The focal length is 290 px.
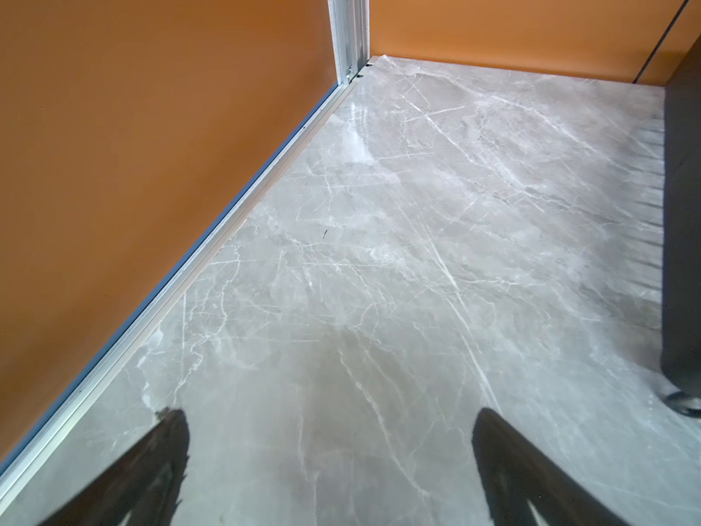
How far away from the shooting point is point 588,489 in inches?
5.93

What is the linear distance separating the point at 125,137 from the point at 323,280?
0.180 meters

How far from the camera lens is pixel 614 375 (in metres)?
0.176

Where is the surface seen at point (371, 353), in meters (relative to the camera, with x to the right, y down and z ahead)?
(0.013, 0.054, 0.193)

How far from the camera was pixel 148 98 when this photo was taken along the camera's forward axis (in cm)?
21.8

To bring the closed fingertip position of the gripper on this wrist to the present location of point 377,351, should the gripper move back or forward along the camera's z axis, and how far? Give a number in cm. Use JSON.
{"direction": "forward", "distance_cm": 9.8}

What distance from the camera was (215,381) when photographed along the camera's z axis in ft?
0.626

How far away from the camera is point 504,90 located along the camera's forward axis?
0.331m

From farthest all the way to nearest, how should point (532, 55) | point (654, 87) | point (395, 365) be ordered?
1. point (532, 55)
2. point (654, 87)
3. point (395, 365)

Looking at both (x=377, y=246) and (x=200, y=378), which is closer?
(x=200, y=378)

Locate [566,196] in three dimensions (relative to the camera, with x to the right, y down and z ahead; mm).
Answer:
(171, -50, 245)

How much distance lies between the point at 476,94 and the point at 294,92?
0.700 feet

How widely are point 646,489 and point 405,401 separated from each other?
112mm

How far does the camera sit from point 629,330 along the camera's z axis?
0.187 m

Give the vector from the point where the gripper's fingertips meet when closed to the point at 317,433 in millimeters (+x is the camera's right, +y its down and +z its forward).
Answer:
(-13, 43, 76)

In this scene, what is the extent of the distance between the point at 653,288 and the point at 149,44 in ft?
1.248

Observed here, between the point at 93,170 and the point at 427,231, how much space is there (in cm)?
25.1

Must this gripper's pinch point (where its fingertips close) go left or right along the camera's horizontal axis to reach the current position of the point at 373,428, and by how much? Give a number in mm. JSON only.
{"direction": "right", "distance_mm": 19}

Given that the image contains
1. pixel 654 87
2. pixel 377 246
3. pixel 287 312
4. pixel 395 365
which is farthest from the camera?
pixel 654 87

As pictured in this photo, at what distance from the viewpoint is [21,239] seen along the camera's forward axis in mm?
173

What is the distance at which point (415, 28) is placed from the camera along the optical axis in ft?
1.299

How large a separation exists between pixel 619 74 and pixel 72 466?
0.587m

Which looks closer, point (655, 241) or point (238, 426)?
point (238, 426)

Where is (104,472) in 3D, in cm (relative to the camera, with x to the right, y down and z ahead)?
(-5.5, 4.4, 6.3)

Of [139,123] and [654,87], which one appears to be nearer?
[139,123]

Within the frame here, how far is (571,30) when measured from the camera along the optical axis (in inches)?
13.11

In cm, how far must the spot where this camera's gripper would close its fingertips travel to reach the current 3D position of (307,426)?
9.0
